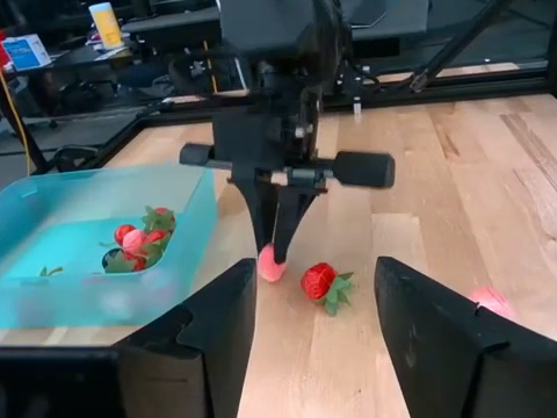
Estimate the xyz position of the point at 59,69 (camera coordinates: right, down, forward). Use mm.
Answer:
(-1129, -721, 1937)

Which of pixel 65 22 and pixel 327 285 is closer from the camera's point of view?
pixel 327 285

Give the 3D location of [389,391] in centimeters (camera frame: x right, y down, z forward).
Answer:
(7.2, 11.9, 24.1)

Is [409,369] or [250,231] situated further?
[250,231]

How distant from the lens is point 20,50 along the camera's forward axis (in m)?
1.922

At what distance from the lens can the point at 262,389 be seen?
256 millimetres

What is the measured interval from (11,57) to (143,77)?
1.258 metres

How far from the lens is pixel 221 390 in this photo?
7.4cm

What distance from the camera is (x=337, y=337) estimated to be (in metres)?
0.284

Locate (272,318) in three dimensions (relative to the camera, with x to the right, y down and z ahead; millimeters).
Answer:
(-5, 90, 308)

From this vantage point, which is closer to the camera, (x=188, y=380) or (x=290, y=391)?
(x=188, y=380)

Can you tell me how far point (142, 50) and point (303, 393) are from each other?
44.35 inches

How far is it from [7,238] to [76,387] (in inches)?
20.73

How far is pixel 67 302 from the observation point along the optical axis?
318 mm

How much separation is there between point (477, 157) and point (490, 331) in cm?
46.2

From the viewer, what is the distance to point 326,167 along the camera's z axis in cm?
30.0

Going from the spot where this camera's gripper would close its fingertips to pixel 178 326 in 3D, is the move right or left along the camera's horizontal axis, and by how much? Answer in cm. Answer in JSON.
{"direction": "left", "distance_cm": 2.9}

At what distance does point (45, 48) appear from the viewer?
6.416 feet

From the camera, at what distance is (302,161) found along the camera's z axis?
306 mm

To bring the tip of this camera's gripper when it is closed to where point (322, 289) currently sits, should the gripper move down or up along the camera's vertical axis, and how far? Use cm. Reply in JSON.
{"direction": "down", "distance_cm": 4.5}

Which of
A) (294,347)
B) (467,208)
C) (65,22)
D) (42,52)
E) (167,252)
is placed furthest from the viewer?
(65,22)

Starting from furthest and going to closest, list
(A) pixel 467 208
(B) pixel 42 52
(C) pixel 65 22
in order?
(C) pixel 65 22 > (B) pixel 42 52 > (A) pixel 467 208

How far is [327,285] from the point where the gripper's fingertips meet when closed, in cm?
20.3

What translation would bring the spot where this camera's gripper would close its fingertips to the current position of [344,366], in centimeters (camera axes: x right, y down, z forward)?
(3.5, 9.0, 15.2)

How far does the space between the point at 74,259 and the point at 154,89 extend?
9.943ft

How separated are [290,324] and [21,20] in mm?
4055

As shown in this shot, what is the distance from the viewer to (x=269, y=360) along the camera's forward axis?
27.5 centimetres
